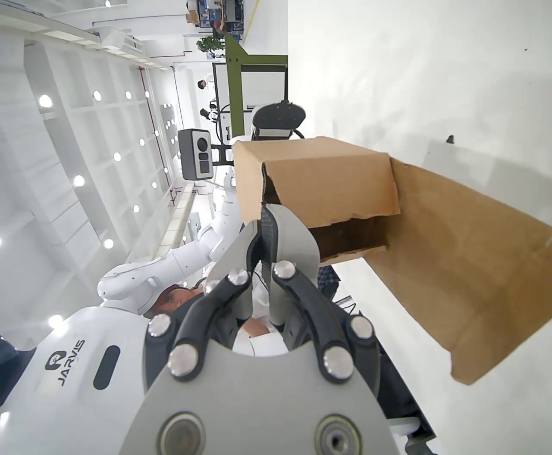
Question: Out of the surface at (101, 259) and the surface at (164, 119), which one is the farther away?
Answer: surface at (164, 119)

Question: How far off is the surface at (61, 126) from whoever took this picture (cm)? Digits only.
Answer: 336

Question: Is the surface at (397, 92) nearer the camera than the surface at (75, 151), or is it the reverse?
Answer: surface at (397, 92)

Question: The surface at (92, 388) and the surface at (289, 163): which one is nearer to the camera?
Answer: surface at (289, 163)

